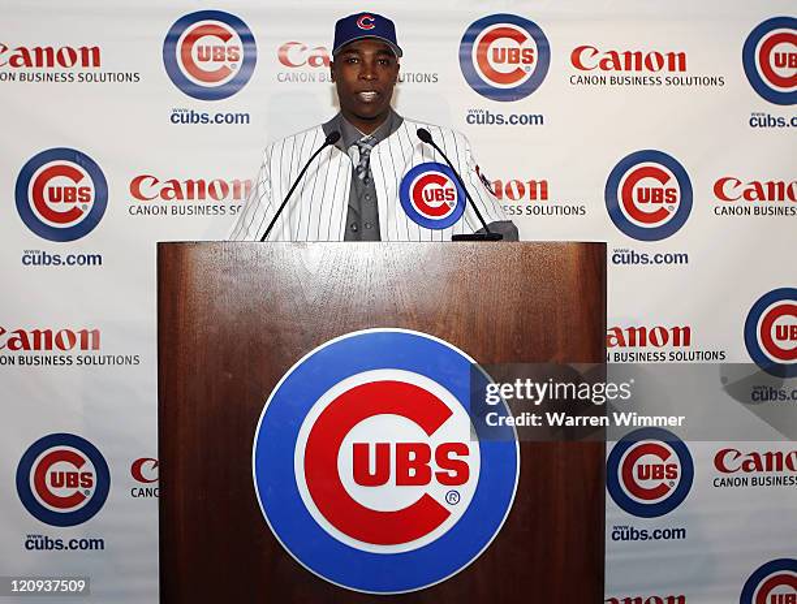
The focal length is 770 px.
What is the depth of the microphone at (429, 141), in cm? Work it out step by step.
Edges: (418, 128), (496, 241)
Actual size parallel to the image plane ≈ 24.6 cm
Apparent size = √((496 − 418)² + (241 − 128)²) = 137 px
Distance = focal length × actual size ÷ apparent size = 770 × 24.6 ÷ 137 = 138.3 cm
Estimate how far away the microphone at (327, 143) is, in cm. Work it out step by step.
Edges: (338, 131), (259, 240)
Actual size parallel to the image plane ≈ 27.7 cm
Apparent size = √((338 − 259)² + (240 − 131)²) = 135 px
Distance = focal length × actual size ÷ apparent size = 770 × 27.7 ÷ 135 = 158.0 cm
